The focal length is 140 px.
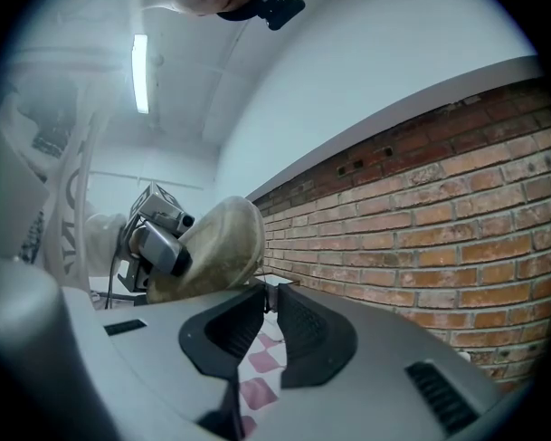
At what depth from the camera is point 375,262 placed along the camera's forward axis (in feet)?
1.214

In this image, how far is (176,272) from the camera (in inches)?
3.62

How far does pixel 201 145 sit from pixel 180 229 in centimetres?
312.9

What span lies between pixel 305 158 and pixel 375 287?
0.542 metres

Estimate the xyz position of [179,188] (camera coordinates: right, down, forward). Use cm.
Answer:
(-176.5, -58.1, 219.0)

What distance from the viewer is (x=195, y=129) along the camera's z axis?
84.14 inches

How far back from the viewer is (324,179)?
0.589 metres

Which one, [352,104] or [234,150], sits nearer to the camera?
[352,104]

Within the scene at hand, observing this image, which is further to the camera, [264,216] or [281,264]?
[264,216]

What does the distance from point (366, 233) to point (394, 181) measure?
192mm

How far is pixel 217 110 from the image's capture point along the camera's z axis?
1.740m

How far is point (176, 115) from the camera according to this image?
1728mm

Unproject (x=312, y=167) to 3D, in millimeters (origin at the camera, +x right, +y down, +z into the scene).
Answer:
(188, -271, 656)

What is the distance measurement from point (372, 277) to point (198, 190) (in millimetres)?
2781

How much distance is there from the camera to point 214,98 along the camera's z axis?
152.4cm

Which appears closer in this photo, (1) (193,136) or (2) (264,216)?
(2) (264,216)

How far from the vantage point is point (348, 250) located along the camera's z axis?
18.03 inches

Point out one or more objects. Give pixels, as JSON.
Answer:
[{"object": "case", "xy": [210, 245]}]
